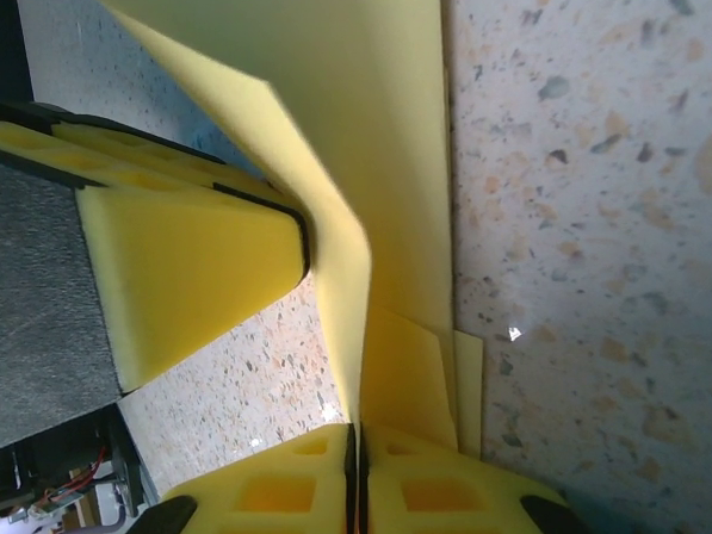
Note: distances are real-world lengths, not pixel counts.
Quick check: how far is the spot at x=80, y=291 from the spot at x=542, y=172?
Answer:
7.0 cm
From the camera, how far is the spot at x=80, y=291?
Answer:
7.2 cm
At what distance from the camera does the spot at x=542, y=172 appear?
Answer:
6.1 cm
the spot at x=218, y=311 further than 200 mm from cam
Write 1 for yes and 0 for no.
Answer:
0
